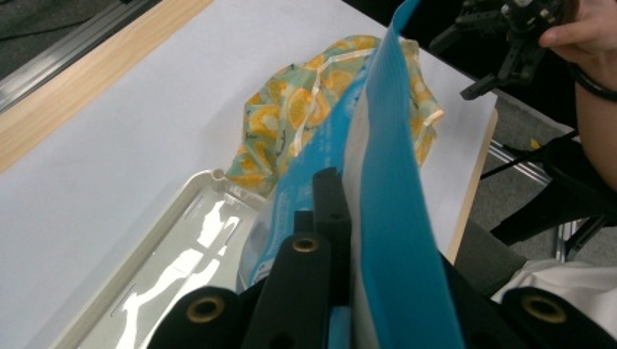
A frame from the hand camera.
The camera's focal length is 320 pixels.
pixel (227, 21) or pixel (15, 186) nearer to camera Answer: pixel (15, 186)
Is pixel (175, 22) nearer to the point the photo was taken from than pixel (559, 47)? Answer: nope
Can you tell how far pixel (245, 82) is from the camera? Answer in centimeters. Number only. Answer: 46.3
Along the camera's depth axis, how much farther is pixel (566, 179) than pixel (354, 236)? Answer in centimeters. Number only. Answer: 42.1
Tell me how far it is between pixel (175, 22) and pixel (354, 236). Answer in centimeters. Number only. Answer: 51.9
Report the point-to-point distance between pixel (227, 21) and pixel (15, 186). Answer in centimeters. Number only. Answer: 35.7
